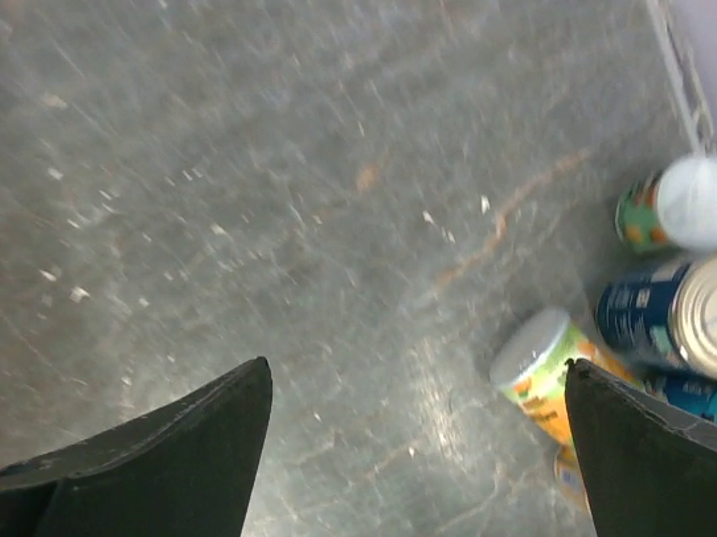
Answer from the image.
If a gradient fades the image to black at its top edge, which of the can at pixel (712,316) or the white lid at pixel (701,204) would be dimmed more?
The white lid
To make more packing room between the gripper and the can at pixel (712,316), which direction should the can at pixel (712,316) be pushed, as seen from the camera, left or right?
Right
